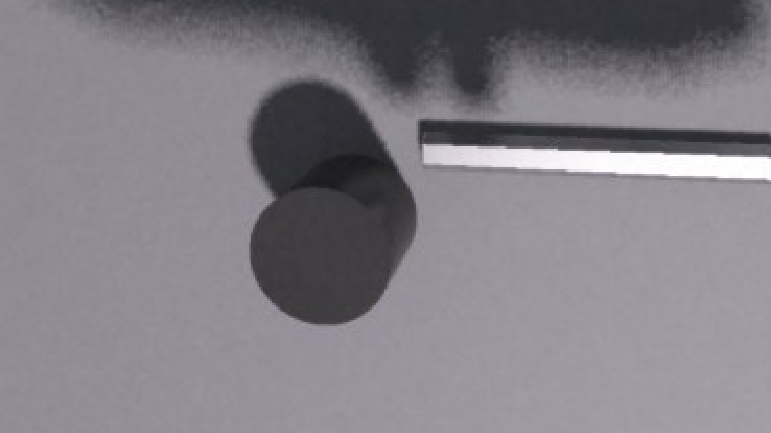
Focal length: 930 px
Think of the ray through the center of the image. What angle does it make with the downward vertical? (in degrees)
20°
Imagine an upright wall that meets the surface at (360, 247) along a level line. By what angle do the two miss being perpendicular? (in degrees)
0°
